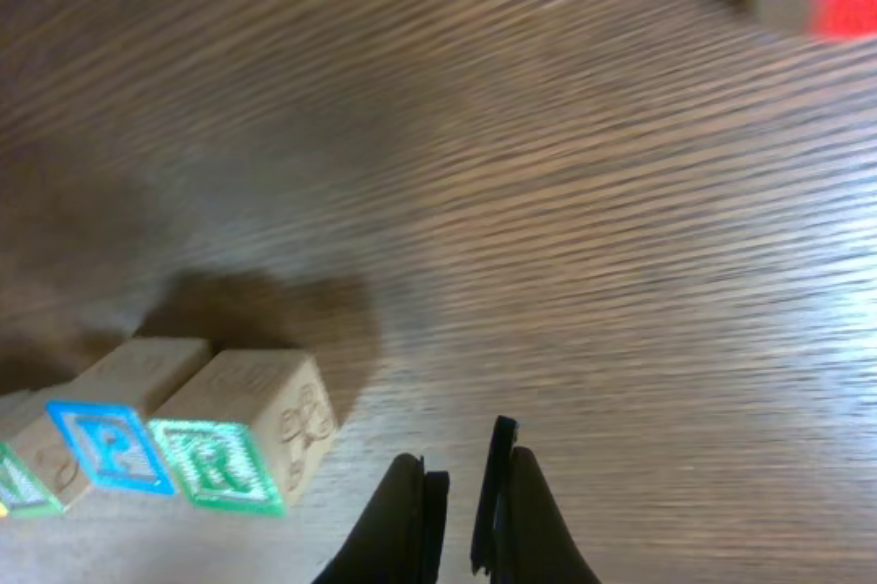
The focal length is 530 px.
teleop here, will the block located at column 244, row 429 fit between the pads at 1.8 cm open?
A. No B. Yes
A.
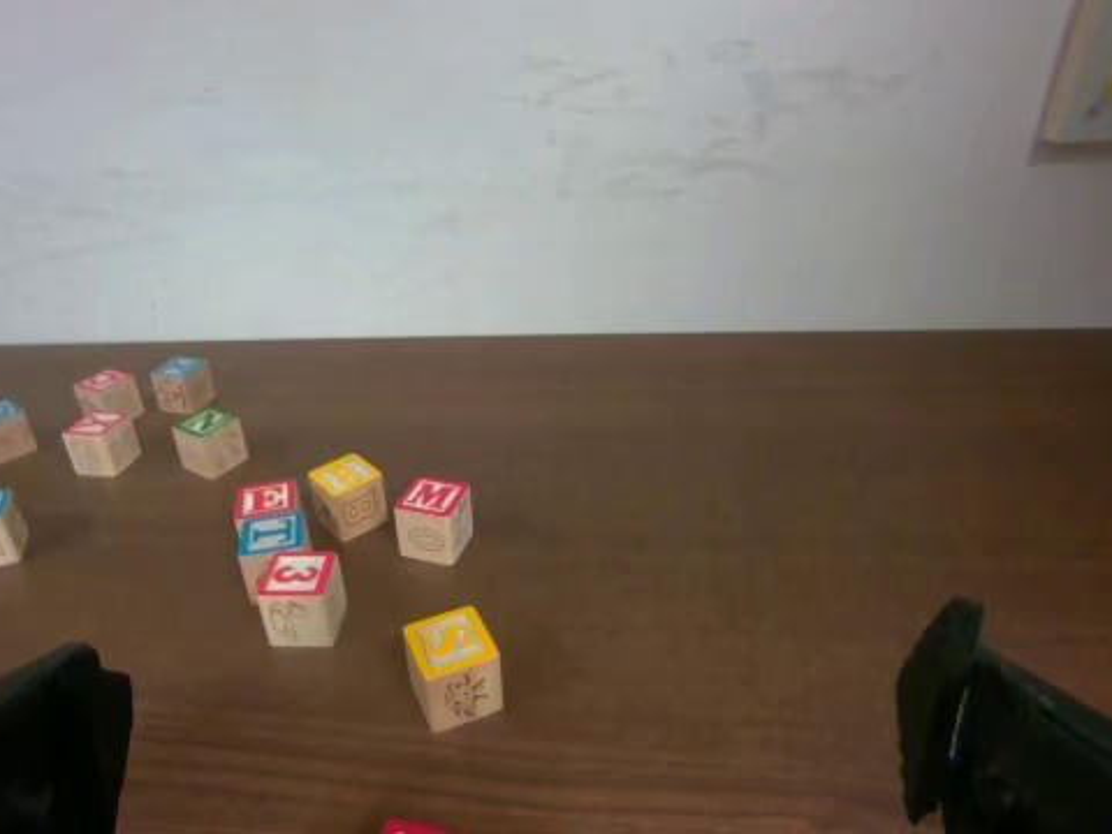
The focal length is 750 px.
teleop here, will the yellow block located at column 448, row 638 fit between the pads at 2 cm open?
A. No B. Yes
A.
